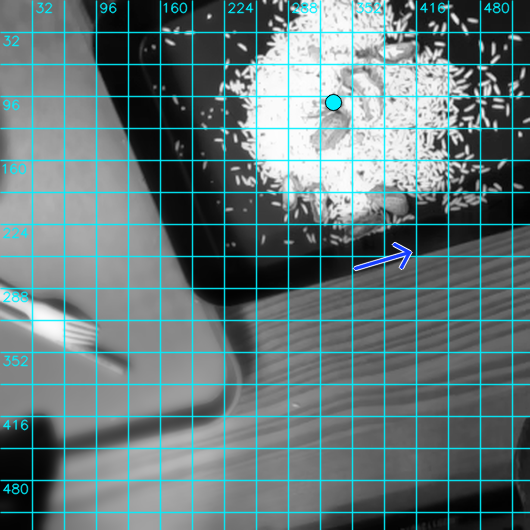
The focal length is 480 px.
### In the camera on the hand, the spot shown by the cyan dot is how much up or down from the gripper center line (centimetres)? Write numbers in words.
up: four centimetres

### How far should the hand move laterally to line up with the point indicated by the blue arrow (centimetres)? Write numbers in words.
right: seven centimetres

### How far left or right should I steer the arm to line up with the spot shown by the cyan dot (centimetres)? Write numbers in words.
right: three centimetres

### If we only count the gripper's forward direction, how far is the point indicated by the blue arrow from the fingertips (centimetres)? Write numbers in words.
nineteen centimetres

